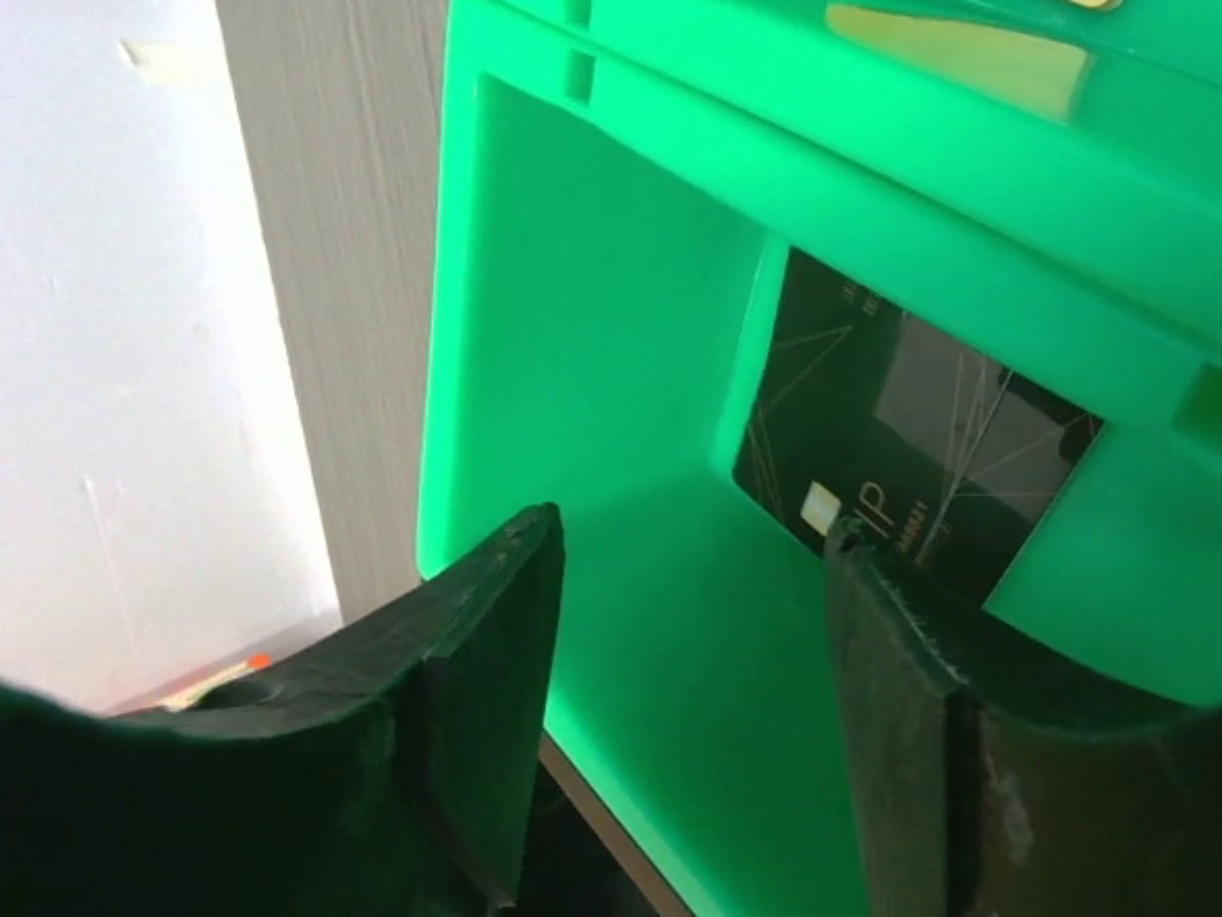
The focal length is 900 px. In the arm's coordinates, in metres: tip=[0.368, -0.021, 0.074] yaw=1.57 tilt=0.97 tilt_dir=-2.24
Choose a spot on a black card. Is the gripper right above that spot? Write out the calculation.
Black card: pixel (899, 434)
Spot straight below the gripper: (906, 455)
Gap right in the image ≈ -0.002 m
Gap up in the image ≈ 0.004 m
Image right, in the arm's axes = (cos(yaw), sin(yaw)) = (cos(1.57), sin(1.57)) = (0.001, 1.000)
Image up, in the arm's axes = (-sin(yaw), cos(yaw)) = (-1.000, 0.001)
Move = gap right × image right + gap up × image up = -0.002 × (0.001, 1.000) + 0.004 × (-1.000, 0.001) = (-0.004, -0.002) m
Target = tip + move = (0.368, -0.021) + (-0.004, -0.002) = (0.364, -0.023) m
Distance to move = √((-0.004)² + (-0.002)²) = 0.004 m
Lined up (within 0.02 m)? 0.004 < 0.02, so yes
